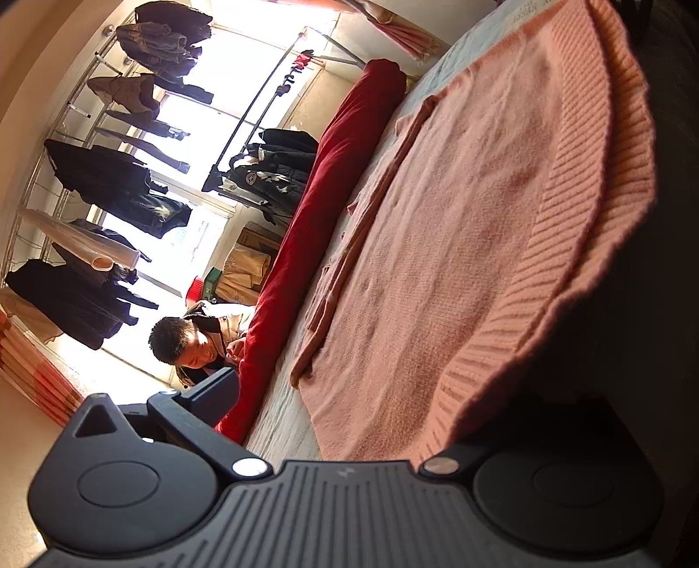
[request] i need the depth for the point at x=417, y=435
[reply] Looks like 0.16 m.
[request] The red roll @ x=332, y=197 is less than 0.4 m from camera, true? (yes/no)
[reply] no
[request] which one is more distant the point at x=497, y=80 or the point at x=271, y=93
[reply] I think the point at x=271, y=93.
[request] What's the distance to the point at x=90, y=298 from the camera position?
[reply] About 1.68 m.
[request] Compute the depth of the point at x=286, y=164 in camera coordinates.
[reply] Maybe 1.93 m.
